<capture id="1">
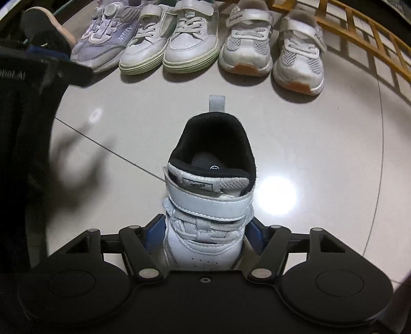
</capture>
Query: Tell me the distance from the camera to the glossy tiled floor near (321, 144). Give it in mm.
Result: 189 mm from the camera.
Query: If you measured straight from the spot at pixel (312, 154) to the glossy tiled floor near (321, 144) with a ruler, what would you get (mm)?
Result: Looks like 20 mm.
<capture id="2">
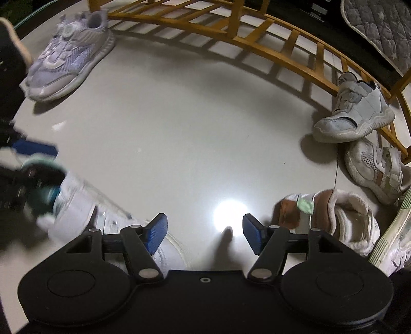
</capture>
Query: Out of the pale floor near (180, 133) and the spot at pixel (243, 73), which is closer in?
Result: The pale floor near (180, 133) is closer.
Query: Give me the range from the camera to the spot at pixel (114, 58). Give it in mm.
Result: Somewhere near 287 mm.
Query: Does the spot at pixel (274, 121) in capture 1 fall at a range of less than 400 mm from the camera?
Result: yes
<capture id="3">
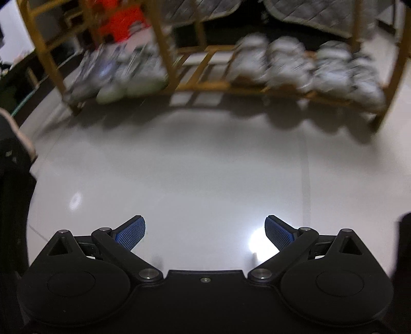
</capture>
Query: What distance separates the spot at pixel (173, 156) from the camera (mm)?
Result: 303 mm.
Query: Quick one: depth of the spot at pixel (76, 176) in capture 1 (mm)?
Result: About 219 mm.
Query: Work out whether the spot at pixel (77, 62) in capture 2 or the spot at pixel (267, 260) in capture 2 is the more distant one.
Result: Looks like the spot at pixel (77, 62) in capture 2.
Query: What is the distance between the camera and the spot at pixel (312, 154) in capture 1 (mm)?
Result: Looks like 188 mm.
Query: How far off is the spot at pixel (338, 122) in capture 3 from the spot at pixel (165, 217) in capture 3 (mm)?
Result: 340 mm
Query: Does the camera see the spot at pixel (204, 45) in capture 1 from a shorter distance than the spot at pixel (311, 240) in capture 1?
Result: no
